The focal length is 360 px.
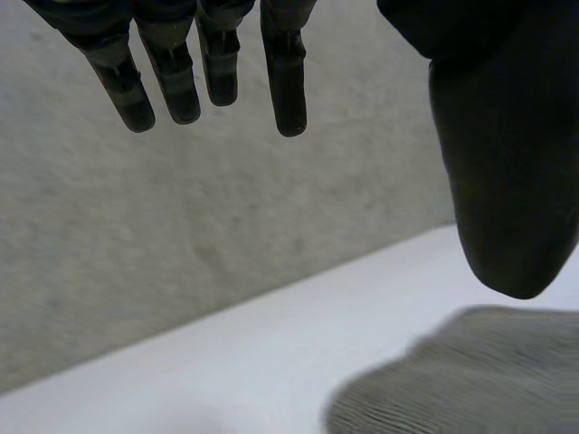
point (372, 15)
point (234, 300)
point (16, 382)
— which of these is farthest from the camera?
point (372, 15)

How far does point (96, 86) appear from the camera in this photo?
549mm

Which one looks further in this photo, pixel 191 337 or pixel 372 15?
pixel 372 15

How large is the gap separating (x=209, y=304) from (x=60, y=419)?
270mm

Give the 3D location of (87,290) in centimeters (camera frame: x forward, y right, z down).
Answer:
(53.8, -31.0, 10.8)

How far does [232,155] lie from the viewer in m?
0.66

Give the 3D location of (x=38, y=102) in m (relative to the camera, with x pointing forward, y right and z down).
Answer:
(0.513, -0.367, -0.172)

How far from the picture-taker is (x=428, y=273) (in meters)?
0.62

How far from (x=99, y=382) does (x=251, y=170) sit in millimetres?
411

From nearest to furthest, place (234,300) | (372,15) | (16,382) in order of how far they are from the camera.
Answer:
(16,382) < (234,300) < (372,15)

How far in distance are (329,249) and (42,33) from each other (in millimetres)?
607

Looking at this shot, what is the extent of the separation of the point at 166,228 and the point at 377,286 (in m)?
0.37

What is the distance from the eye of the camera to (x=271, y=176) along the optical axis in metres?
0.69

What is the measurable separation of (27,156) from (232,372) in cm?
42.1

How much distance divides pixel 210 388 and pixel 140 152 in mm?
384

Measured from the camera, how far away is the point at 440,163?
92.4cm

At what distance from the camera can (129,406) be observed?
0.39m

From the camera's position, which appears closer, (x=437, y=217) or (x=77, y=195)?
(x=77, y=195)

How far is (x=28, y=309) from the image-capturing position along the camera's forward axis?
0.50 metres

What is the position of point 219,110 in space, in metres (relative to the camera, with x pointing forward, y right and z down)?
(0.643, -0.129, -0.198)

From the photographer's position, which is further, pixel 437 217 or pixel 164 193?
pixel 437 217

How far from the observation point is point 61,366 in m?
0.52

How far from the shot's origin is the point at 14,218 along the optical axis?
0.50 metres
